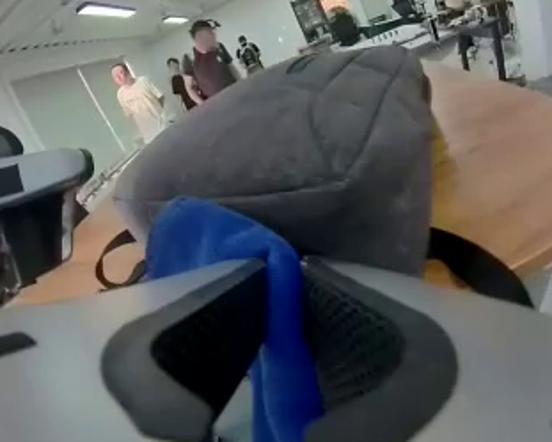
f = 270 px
<question>How far is the blue cloth @ x=284, y=364 from me, looking through this camera?</question>
<answer>0.12 m.</answer>
<question>Please report the distance between the lens and the spot at x=158, y=2.</question>
<answer>3.21 m.</answer>
<question>Can you tell how far the spot at x=519, y=63 is from the camera?</question>
<answer>1.47 m.</answer>
<question>Measure the spot at x=98, y=162 to the blue cloth @ x=284, y=364, straight line.</question>
<answer>5.38 m.</answer>
<question>Is the spot at x=432, y=68 farther from the camera than the spot at x=98, y=162, or is it the other way around?</question>
<answer>The spot at x=98, y=162.</answer>
<question>How far would I have to move to get from the spot at x=158, y=2 to the spot at x=519, y=63 in a straight line?</question>
<answer>5.01 m.</answer>
<question>Say how far the spot at x=47, y=86 is from the spot at x=36, y=89.</question>
<answer>0.24 m.</answer>
